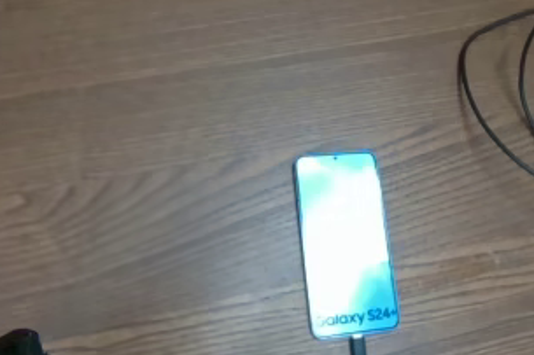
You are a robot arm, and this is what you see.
the phone @ (345, 249) overall length (cm) = 15.4
the phone @ (345, 249) width (real) (cm) = 7.7
the phone @ (345, 249) depth value (cm) = 49.3
